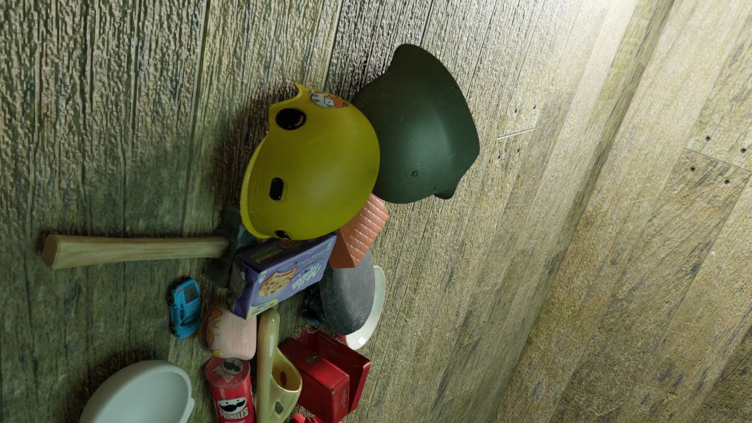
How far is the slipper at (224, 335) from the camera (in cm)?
98.9
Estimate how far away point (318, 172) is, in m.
0.834
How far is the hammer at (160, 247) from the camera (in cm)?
82.5
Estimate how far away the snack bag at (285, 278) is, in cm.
95.8
